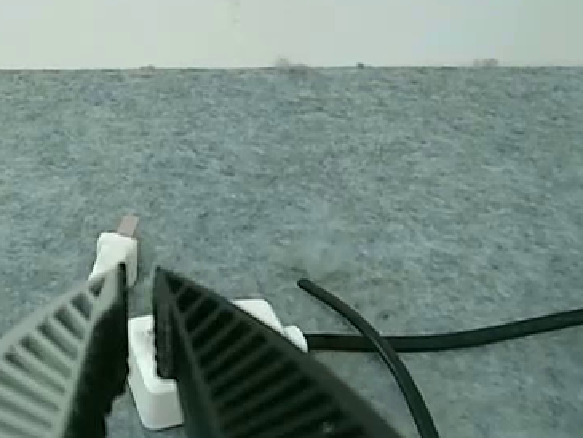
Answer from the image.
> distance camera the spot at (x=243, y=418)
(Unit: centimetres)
It's roughly 9.2 cm from the lens.
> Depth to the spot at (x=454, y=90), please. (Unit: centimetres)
The depth is 40.6 cm.
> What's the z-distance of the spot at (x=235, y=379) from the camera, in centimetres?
Estimated at 9.8 cm.
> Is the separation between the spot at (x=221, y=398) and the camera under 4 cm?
Nope.
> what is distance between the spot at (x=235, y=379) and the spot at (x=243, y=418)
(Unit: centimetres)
Around 0.7 cm.
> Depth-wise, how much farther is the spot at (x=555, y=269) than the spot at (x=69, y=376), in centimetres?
My estimate is 19.4 cm.
